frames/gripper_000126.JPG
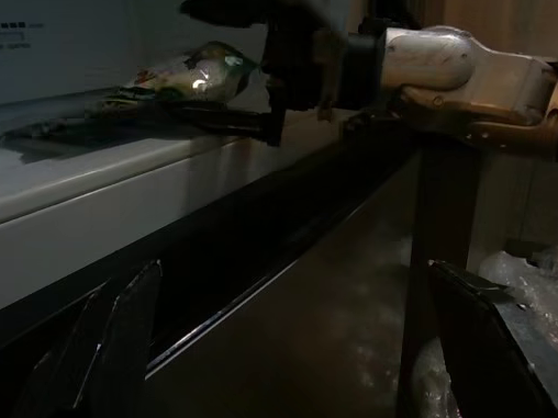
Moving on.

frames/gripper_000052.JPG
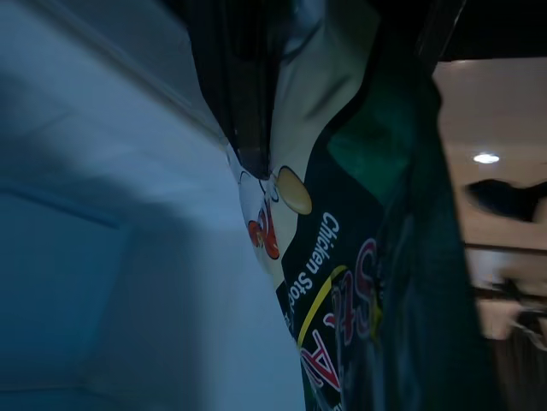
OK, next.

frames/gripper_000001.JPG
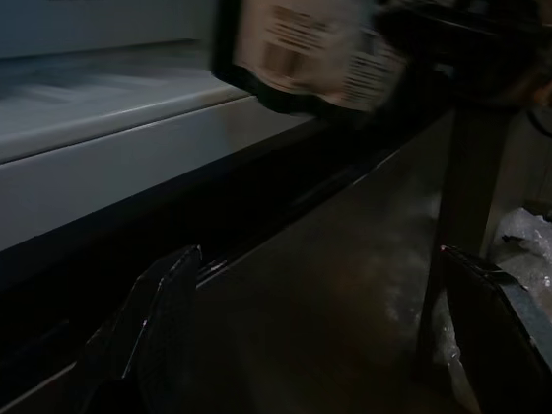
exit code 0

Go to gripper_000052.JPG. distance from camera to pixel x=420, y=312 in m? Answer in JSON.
{"result_m": 0.070}
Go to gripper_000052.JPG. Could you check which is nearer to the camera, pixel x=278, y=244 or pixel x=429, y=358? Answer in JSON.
{"result": "pixel x=429, y=358"}
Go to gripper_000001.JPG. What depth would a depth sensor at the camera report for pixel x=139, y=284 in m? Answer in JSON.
{"result_m": 0.085}
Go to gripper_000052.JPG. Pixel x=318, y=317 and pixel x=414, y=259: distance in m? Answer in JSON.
{"result_m": 0.041}
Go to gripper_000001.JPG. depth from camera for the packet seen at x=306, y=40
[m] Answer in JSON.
{"result_m": 0.208}
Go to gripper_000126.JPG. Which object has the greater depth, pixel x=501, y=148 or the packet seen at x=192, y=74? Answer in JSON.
{"result": "packet seen at x=192, y=74"}
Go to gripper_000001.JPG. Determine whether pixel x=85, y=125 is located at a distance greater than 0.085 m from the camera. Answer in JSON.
{"result": true}
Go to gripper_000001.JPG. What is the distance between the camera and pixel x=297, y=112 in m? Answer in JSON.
{"result_m": 0.232}
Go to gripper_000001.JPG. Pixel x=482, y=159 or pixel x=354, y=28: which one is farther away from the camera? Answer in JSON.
{"result": "pixel x=482, y=159"}
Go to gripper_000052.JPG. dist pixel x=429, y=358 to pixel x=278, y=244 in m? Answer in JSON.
{"result_m": 0.051}
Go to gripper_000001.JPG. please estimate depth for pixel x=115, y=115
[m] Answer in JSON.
{"result_m": 0.200}
